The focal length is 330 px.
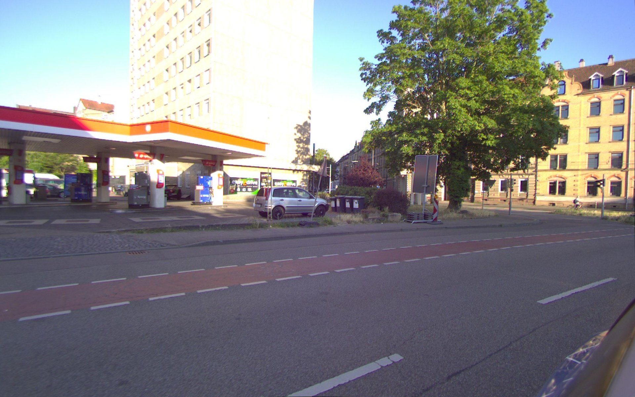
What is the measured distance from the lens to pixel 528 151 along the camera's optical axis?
2118cm

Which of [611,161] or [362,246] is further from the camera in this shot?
[611,161]

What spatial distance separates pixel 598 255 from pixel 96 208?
22936 millimetres

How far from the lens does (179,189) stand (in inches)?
1299

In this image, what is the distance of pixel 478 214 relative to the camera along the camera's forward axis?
21.3 metres

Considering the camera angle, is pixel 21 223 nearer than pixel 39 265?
No

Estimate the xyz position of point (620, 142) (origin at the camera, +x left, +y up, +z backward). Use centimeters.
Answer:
(-3937, 646, -4212)

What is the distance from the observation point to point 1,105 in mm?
13886

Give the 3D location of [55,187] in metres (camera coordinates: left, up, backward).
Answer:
(26.30, 0.74, -33.48)

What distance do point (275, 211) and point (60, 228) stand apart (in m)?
8.10

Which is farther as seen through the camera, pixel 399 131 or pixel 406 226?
pixel 399 131

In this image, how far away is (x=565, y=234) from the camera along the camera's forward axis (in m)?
13.9

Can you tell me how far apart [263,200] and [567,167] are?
158 ft

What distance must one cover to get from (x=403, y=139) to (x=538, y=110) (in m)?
8.57

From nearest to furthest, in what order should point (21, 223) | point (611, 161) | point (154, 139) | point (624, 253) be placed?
1. point (624, 253)
2. point (21, 223)
3. point (154, 139)
4. point (611, 161)

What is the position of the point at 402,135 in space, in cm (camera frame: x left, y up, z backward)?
(-609, 390, -2231)

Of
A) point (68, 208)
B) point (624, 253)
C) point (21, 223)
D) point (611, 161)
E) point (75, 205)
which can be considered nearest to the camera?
point (624, 253)

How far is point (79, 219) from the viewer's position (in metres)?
14.0

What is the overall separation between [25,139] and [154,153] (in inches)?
250

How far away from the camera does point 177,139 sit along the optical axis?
1633cm

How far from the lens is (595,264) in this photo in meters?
7.32

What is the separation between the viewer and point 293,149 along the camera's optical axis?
37.8 metres

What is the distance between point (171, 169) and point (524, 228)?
33.9 meters
